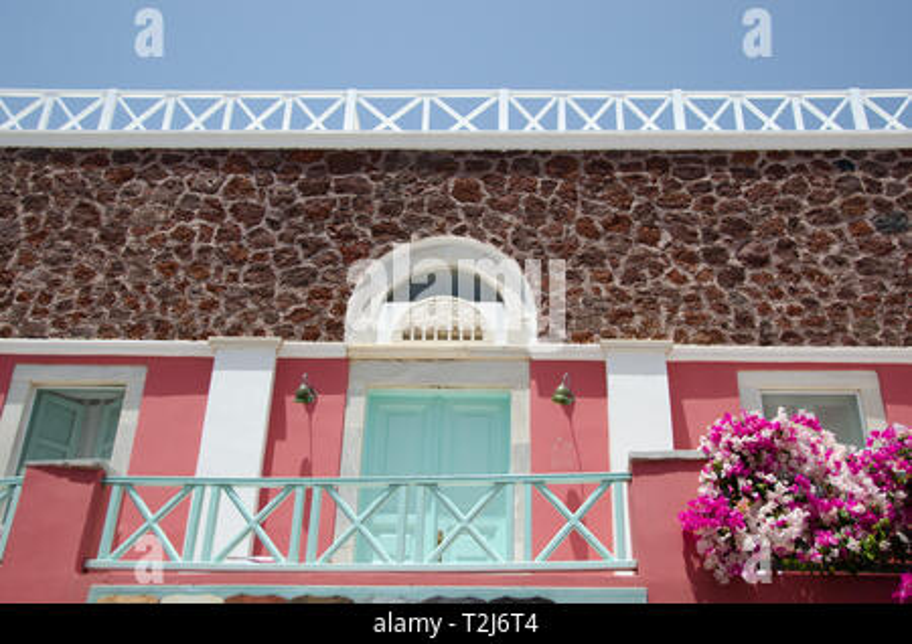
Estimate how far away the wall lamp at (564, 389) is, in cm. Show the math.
Endpoints: (564, 373), (564, 406)
Real size ≈ 31.8 cm
Size in the image = 406 − 373 = 33 px
Focal length ≈ 950 px
Distance = focal length × real size ÷ size in the image = 950 × 31.8 ÷ 33 = 915.5 cm
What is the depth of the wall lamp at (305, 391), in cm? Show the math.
Endpoints: (305, 373), (305, 405)
Real size ≈ 30.9 cm
Size in the image = 405 − 373 = 32 px
Distance = focal length × real size ÷ size in the image = 950 × 30.9 ÷ 32 = 917.3 cm
